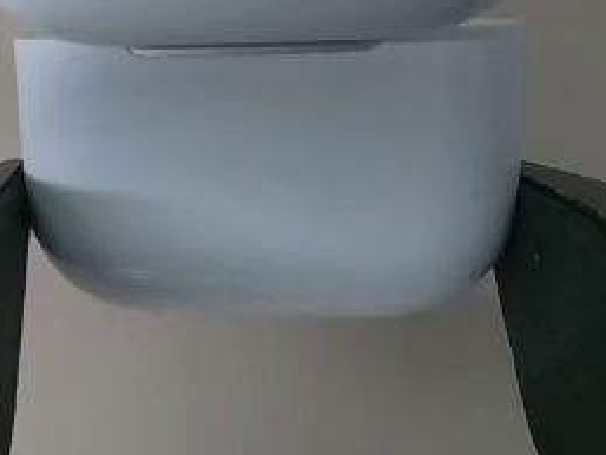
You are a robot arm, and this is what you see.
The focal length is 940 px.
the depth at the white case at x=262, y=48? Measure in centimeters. 8.2
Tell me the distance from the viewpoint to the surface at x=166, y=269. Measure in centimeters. 8.9
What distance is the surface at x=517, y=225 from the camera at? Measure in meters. 0.093
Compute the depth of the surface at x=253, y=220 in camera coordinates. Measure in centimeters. 8.7
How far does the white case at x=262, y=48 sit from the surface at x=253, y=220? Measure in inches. 0.6
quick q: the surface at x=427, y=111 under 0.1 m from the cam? Yep
